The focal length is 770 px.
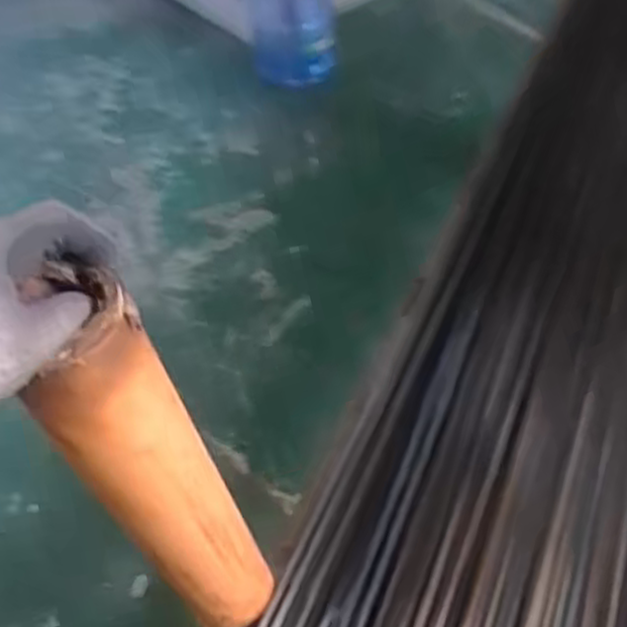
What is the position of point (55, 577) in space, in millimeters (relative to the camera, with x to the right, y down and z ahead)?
(-506, 526, 1556)

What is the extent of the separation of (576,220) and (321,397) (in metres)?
0.948

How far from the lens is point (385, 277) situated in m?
2.072

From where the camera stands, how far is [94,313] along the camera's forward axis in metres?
0.515

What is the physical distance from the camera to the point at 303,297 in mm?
2057

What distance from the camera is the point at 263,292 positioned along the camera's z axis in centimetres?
209.4

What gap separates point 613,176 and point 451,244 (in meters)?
0.275

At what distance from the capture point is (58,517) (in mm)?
1644

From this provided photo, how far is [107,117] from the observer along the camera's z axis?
2.661 meters

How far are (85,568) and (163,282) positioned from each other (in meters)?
0.815

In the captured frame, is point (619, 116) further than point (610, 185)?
Yes

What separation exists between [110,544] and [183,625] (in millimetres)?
254

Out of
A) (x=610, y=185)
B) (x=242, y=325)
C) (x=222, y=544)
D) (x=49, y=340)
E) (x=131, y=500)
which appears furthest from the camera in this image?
(x=242, y=325)

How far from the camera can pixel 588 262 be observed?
1.087 m

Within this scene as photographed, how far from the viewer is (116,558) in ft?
5.142

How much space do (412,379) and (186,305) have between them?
1.188m

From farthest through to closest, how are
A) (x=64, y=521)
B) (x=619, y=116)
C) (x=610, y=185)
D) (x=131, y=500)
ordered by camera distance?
(x=64, y=521) > (x=619, y=116) > (x=610, y=185) > (x=131, y=500)

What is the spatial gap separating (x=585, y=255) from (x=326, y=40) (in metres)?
1.666

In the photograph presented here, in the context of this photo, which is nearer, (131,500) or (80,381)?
(80,381)

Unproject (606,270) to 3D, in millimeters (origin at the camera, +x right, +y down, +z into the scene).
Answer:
(410, -61, 1062)

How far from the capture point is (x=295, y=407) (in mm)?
1960

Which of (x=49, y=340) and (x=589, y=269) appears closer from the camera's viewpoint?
(x=49, y=340)

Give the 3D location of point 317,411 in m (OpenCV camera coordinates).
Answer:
(0.011, 0.247, 1.938)
